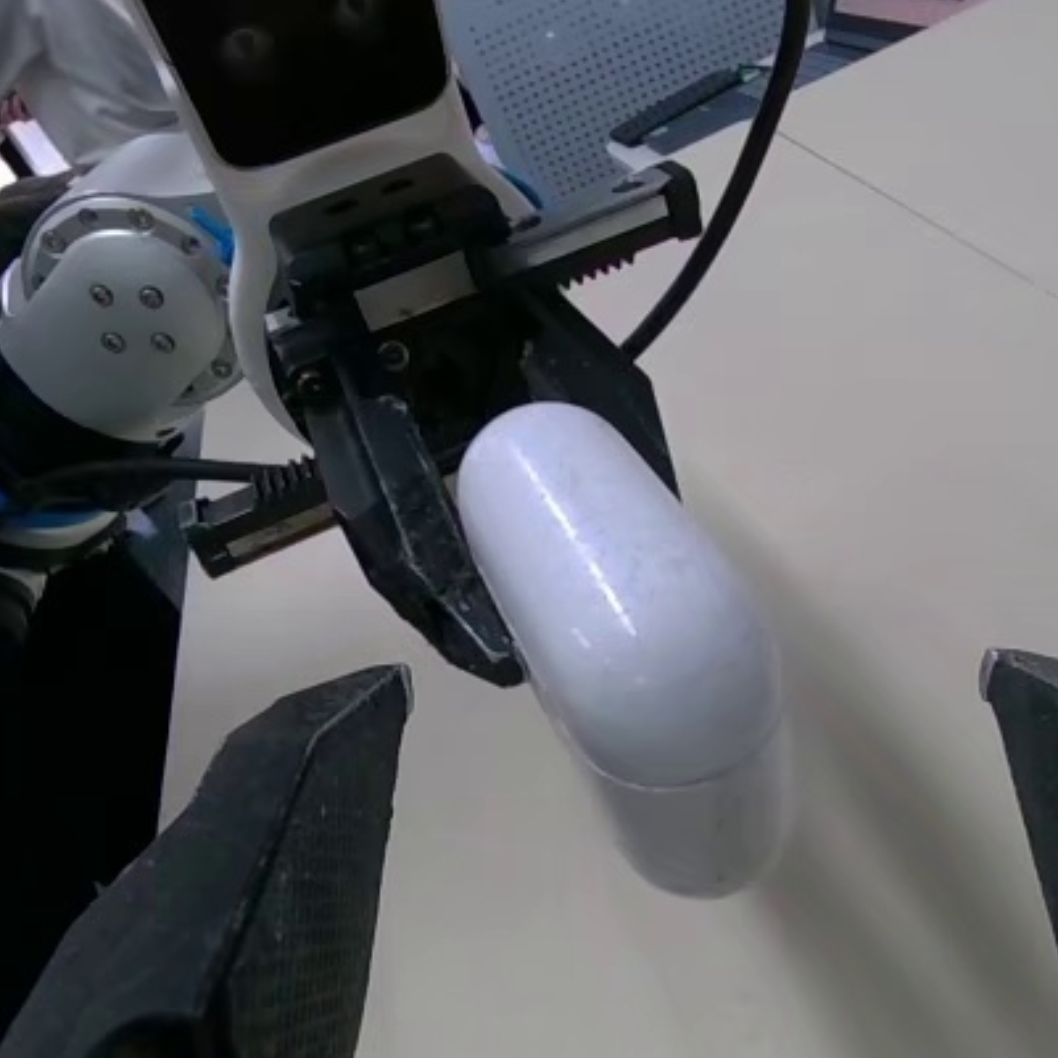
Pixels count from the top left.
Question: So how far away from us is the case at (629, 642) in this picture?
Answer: 8.8 cm.

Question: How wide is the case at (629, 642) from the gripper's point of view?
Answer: 2.2 cm.

